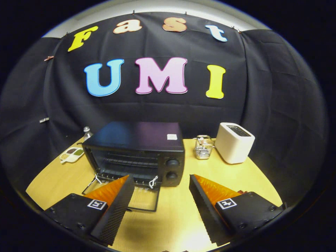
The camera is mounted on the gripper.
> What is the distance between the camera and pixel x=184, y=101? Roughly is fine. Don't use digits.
Eighty centimetres
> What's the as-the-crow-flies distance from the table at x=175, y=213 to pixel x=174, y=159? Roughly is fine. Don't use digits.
Twenty centimetres
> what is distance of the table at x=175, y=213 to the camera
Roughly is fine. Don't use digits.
Twenty-four centimetres
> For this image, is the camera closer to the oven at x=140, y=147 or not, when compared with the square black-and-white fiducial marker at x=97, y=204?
Nope
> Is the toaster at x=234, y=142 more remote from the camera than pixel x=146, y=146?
Yep
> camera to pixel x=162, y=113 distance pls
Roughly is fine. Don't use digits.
Eighty-two centimetres
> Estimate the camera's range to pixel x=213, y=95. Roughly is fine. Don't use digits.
Eighty-one centimetres
